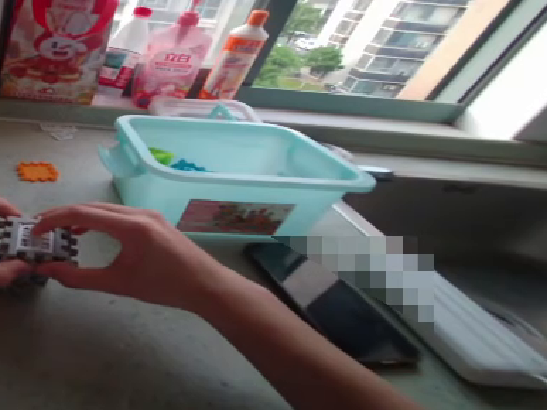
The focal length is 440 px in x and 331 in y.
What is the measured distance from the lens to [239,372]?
0.42 metres

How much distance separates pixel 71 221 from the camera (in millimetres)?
325

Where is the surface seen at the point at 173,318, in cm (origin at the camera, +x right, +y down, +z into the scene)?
(-8.0, 13.5, 43.6)

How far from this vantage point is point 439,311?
0.56 metres

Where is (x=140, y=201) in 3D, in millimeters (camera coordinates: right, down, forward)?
(-123, 3, 499)

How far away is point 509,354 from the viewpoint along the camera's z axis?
0.54m

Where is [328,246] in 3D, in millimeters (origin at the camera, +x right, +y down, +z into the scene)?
(53, 60, 645)

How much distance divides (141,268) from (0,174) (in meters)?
0.30

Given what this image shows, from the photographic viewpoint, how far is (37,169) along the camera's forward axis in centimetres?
53.6

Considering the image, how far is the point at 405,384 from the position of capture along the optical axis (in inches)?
19.53

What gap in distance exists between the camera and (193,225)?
0.53 meters

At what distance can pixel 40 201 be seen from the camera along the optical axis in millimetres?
500

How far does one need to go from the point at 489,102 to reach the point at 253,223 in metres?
0.76

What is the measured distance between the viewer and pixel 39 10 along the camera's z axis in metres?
0.49
